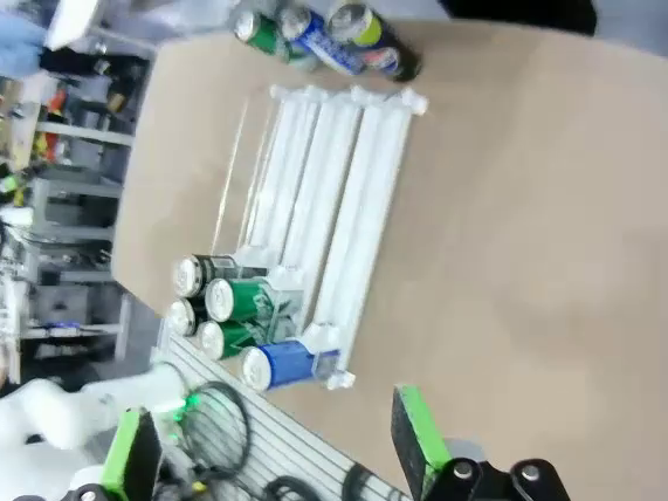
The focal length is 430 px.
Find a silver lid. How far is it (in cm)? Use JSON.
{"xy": [255, 363], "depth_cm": 47.0}
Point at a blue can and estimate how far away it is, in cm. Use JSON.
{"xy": [282, 363], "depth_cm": 46.9}
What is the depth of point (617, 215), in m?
0.346
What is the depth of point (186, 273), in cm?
54.0
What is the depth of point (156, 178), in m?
0.861
